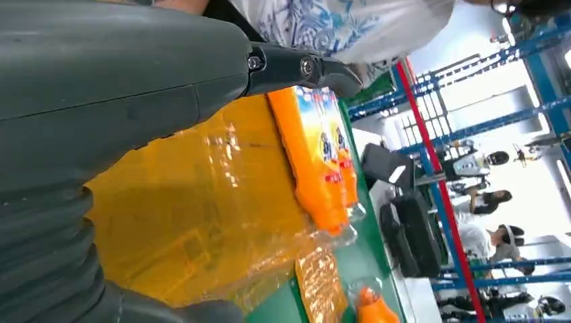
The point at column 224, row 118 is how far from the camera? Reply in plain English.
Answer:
Depth: 34.4 cm.
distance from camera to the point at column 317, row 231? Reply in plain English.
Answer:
Maybe 45.8 cm.
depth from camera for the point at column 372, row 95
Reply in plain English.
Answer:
The depth is 262.9 cm.
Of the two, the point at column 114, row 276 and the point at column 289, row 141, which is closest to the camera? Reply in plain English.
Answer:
It's the point at column 114, row 276.
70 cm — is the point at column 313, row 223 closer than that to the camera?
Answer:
yes
